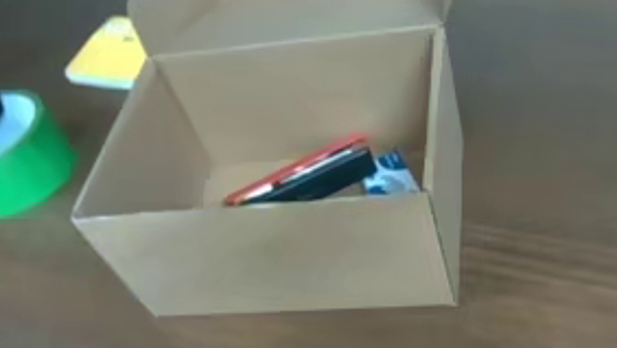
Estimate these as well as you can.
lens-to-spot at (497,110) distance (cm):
50.2
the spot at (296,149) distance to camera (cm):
52.7
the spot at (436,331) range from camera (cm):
39.4
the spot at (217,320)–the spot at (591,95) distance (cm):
29.8
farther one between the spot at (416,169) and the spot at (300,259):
spot at (416,169)
